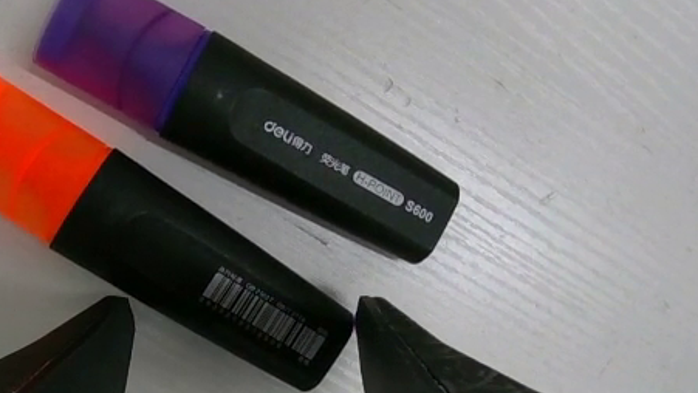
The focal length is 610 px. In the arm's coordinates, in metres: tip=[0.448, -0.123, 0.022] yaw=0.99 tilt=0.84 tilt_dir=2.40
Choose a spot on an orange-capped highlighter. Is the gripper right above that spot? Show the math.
Orange-capped highlighter: at (16, 155)
Spot straight below the gripper: (242, 308)
Offset right in the picture ≈ -0.050 m
Offset up in the picture ≈ 0.036 m
Picture right, in the arm's axes = (cos(yaw), sin(yaw)) = (cos(0.99), sin(0.99)) = (0.549, 0.836)
Picture up, in the arm's axes = (-sin(yaw), cos(yaw)) = (-0.836, 0.549)
Move = offset right × picture right + offset up × picture up = -0.050 × (0.549, 0.836) + 0.036 × (-0.836, 0.549) = (-0.058, -0.022) m
Target = tip + move = (0.448, -0.123) + (-0.058, -0.022) = (0.390, -0.145) m
Length of the move = √((-0.058)² + (-0.022)²) = 0.062 m
Lined up (within 0.02 m)? 0.062 ≥ 0.02, so no
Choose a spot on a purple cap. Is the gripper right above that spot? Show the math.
Purple cap: at (126, 48)
Spot straight below the gripper: (242, 308)
Offset right in the picture ≈ -0.027 m
Offset up in the picture ≈ 0.059 m
Picture right, in the arm's axes = (cos(yaw), sin(yaw)) = (cos(0.99), sin(0.99)) = (0.549, 0.836)
Picture up, in the arm's axes = (-sin(yaw), cos(yaw)) = (-0.836, 0.549)
Move = offset right × picture right + offset up × picture up = -0.027 × (0.549, 0.836) + 0.059 × (-0.836, 0.549) = (-0.064, 0.010) m
Target = tip + move = (0.448, -0.123) + (-0.064, 0.010) = (0.384, -0.113) m
Length of the move = √((-0.064)² + 0.010²) = 0.065 m
Lined up (within 0.02 m)? 0.065 ≥ 0.02, so no
